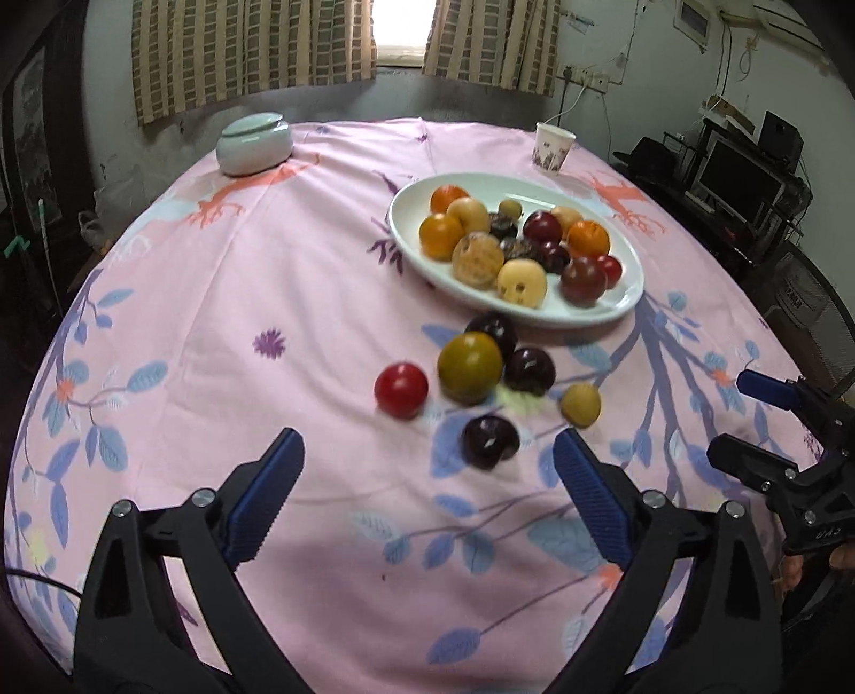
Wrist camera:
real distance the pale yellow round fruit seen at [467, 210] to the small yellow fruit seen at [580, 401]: 7.2 inches
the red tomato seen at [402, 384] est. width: 1.1 inches
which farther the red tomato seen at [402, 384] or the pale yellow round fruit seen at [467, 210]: the pale yellow round fruit
